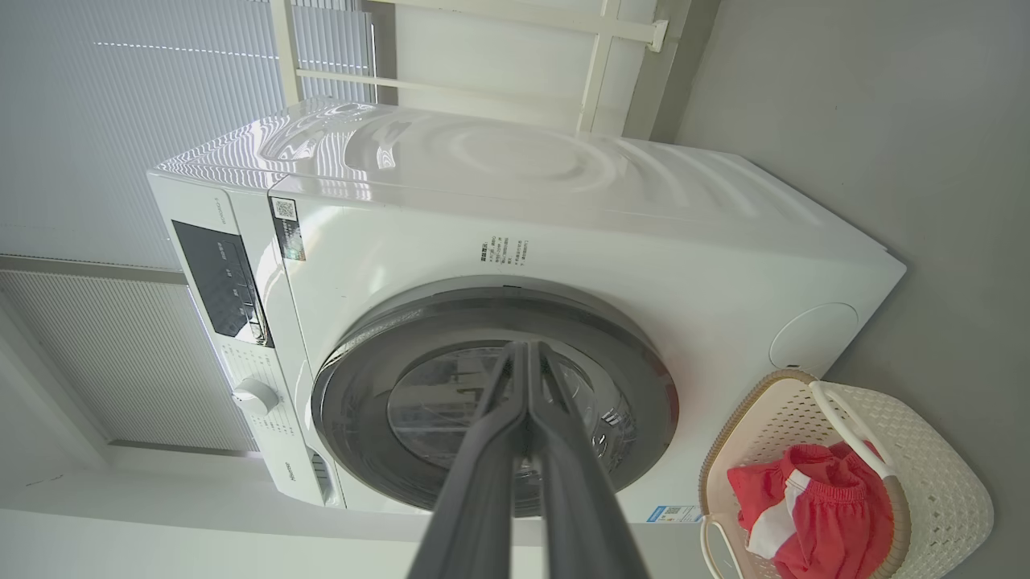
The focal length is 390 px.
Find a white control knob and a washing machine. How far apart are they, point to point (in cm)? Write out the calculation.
White control knob: at (255, 396), depth ≈ 51.3 cm
Washing machine: at (402, 238), depth ≈ 38.1 cm
Gap in the image plane ≈ 29.9 cm
Depth gap = 51.3 - 38.1 = 13.2 cm
Straight-line distance = sqrt(gap in the image plane^2 + depth gap^2) = sqrt(29.9^2 + 13.2^2) = 32.7 cm
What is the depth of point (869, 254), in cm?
40.4
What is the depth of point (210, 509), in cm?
164.3
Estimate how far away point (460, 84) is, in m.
1.111
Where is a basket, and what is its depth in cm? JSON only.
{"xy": [799, 411], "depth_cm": 47.1}
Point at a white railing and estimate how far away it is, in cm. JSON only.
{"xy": [602, 25], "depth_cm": 93.8}
